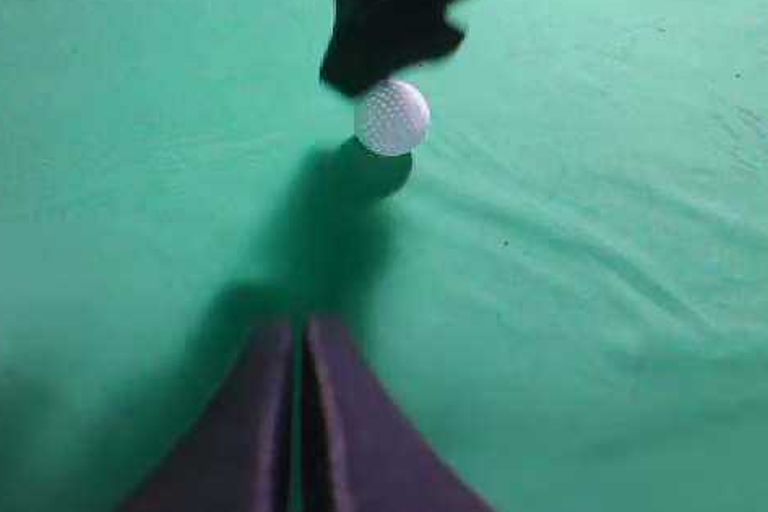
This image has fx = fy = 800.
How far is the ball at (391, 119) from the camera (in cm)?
41.0
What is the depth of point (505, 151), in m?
0.43
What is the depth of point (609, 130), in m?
0.45
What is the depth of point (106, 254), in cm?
38.0
